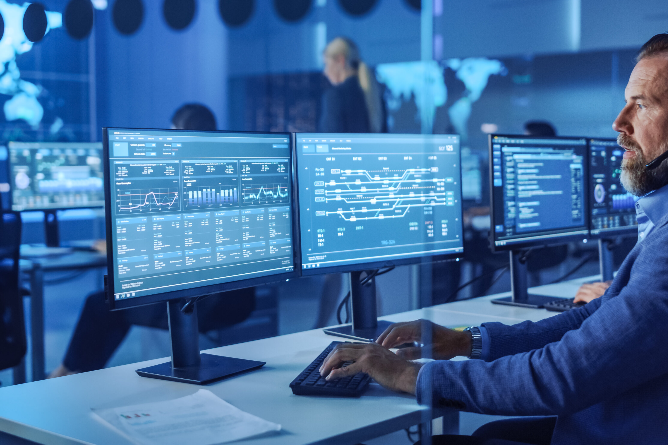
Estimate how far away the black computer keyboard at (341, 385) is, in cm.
123.7
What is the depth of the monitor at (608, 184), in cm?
236.3
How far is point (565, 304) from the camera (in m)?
2.00
